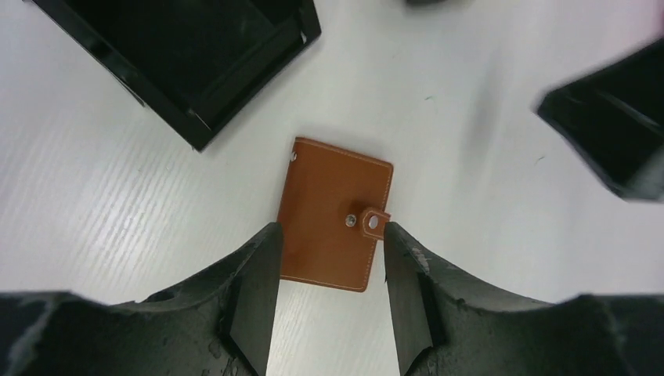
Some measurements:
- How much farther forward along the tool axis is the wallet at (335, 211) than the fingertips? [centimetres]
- approx. 6.8 centimetres
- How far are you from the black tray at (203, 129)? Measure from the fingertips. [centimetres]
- approx. 10.8 centimetres
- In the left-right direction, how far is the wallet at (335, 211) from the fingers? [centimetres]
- 0.1 centimetres right
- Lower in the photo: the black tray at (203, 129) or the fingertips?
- the fingertips
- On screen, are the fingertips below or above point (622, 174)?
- below
